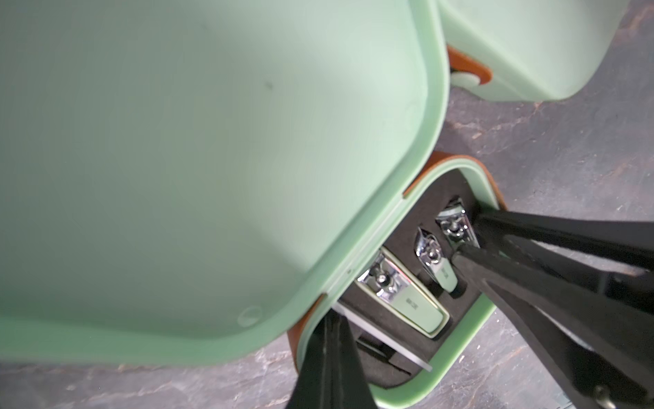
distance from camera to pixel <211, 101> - 5.6 cm.
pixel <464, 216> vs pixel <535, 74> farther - Pixel <464, 216>.
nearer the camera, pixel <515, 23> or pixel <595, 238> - Pixel <515, 23>.
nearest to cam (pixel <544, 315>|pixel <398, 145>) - Pixel <398, 145>.
